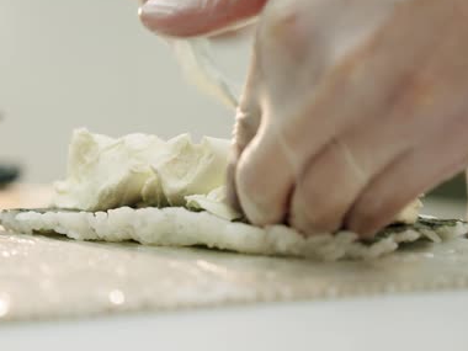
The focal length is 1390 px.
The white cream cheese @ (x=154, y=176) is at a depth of 21 inches.
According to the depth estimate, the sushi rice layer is 19 inches from the camera.
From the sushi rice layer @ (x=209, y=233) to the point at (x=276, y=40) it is 3 inches.
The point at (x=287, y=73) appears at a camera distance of 18 inches.
